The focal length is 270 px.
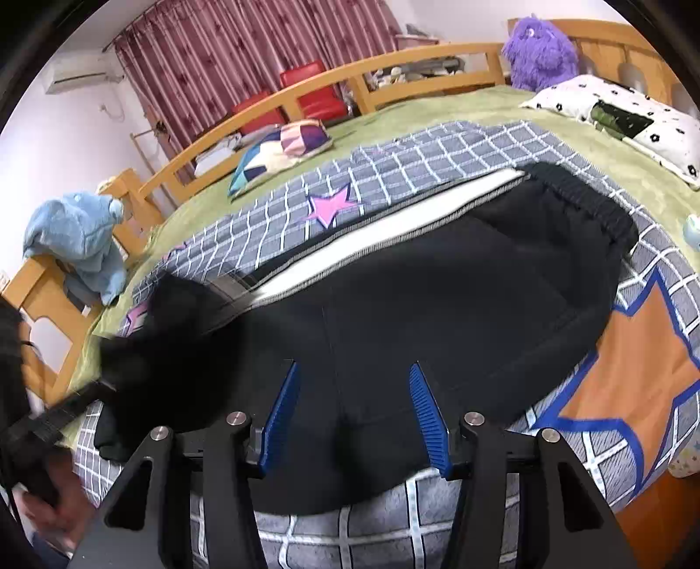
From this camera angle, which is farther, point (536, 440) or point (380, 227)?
point (380, 227)

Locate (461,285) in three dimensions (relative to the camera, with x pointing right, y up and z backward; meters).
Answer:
(0.083, 0.010, -0.200)

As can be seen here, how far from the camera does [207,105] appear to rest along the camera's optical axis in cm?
164.4

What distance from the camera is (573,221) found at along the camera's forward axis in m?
0.167

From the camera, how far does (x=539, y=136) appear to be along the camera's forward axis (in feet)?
1.056

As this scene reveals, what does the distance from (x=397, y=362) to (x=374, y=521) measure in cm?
11.1

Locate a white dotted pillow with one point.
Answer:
(621, 118)

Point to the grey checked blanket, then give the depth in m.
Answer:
(420,166), 0.407 m

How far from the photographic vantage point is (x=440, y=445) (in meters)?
0.071

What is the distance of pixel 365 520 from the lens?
121mm

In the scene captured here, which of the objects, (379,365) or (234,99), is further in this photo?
(234,99)

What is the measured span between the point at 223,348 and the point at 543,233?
12.51 inches

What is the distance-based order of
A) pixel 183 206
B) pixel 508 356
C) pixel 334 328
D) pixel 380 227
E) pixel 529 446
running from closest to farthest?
pixel 529 446
pixel 508 356
pixel 334 328
pixel 380 227
pixel 183 206

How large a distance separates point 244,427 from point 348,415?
0.113 m

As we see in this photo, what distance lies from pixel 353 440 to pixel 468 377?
0.083 meters

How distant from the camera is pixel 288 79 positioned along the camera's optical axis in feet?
5.097

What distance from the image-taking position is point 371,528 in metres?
0.116

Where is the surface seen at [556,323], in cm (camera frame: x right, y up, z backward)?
(13.4, -1.7, -14.3)

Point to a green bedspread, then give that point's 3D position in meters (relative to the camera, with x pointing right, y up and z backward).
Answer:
(481, 105), at (0.431, 0.655, -0.669)

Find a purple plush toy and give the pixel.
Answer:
[540, 50]

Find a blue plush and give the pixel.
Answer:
[79, 245]

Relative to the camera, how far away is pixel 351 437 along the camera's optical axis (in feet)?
0.526

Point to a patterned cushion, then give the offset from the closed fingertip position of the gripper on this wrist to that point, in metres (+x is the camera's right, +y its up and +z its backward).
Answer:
[280,149], offset (-0.229, 0.493, -0.588)
